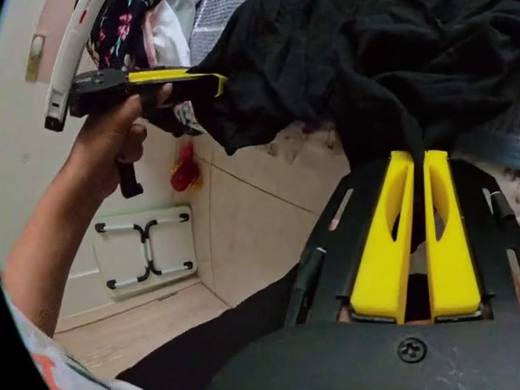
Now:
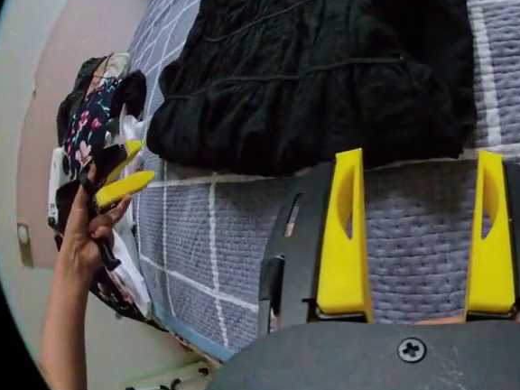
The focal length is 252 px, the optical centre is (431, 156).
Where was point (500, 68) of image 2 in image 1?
out of view
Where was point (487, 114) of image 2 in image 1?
out of view
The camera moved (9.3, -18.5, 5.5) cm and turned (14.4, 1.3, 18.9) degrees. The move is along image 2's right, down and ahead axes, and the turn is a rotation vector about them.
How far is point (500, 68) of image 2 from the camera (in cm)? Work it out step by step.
Same point in image 1: out of view, so can't triangulate
Estimated depth ~ 18.1 cm
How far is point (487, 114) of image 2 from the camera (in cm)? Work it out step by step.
Same point in image 1: out of view, so can't triangulate
Estimated depth ~ 17.7 cm
